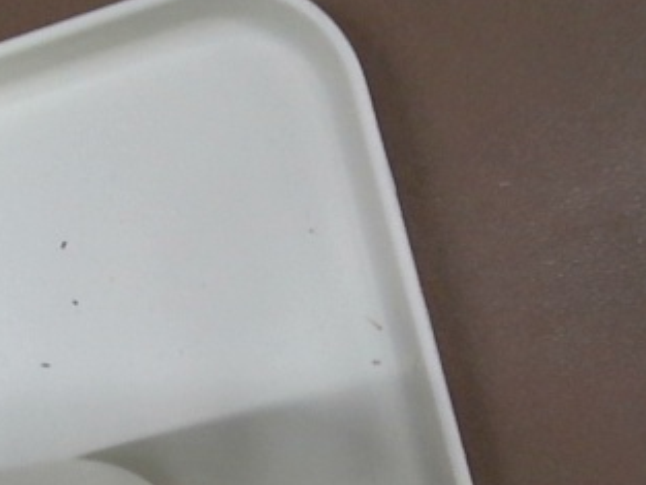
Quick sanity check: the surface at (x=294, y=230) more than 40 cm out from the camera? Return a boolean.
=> False
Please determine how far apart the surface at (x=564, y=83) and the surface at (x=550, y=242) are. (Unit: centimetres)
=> Looks like 3.6 cm.
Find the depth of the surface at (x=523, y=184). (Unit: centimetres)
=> That's 18.6 cm.
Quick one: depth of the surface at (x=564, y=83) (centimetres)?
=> Looks like 18.9 cm.
